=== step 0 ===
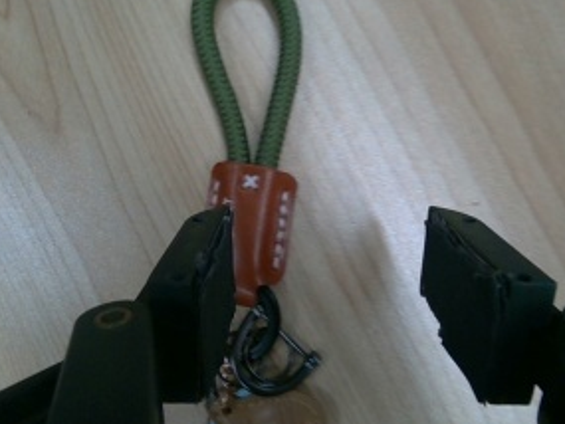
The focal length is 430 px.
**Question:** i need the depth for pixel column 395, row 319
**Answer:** about 130mm

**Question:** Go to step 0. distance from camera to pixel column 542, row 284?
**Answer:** about 67mm

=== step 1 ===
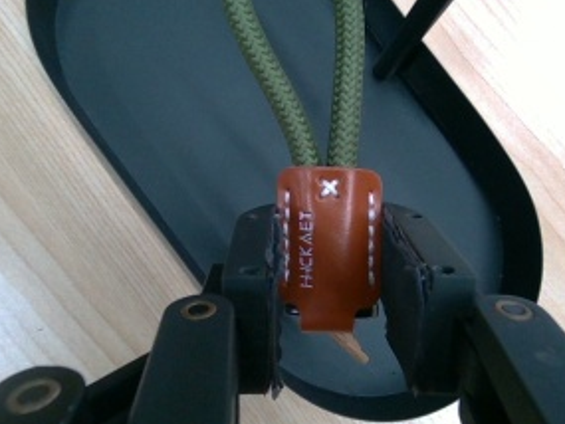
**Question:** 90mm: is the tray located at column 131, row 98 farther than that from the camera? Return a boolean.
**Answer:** true

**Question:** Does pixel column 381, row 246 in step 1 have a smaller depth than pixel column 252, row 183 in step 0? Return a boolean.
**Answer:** true

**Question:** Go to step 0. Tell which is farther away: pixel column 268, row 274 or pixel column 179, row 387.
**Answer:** pixel column 268, row 274

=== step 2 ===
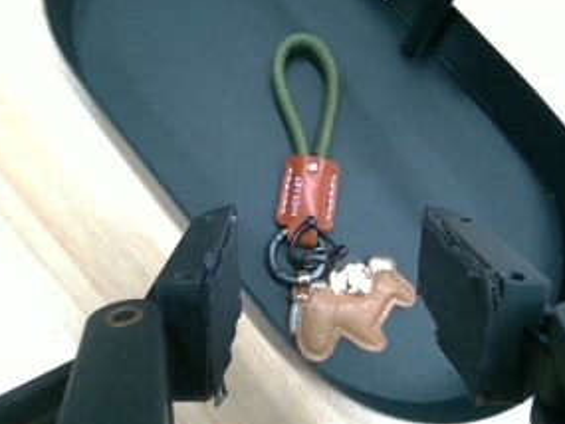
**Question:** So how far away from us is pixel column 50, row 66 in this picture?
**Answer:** about 214mm

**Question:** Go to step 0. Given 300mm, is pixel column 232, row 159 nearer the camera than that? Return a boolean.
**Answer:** true

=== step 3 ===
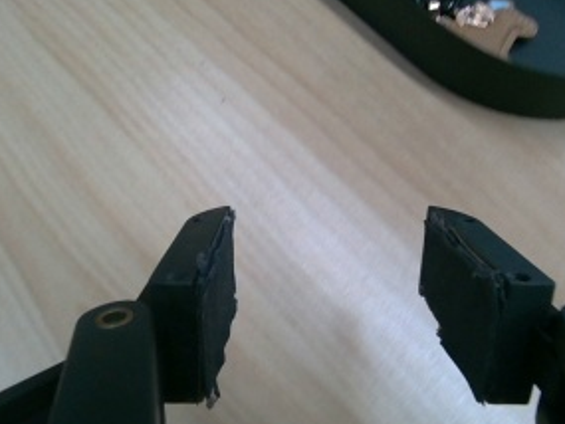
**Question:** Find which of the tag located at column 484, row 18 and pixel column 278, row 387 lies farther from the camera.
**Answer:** the tag located at column 484, row 18

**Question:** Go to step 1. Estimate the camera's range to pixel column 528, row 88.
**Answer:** about 244mm

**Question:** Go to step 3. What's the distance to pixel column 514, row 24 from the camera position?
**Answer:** about 203mm

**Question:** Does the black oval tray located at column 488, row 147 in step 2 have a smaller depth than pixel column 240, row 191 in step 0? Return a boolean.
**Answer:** false

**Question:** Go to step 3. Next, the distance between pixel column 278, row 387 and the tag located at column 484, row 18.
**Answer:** about 190mm

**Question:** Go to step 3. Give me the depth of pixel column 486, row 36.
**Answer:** about 201mm

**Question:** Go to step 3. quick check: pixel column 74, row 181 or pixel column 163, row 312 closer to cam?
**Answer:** pixel column 163, row 312

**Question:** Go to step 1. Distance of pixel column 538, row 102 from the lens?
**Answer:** about 243mm

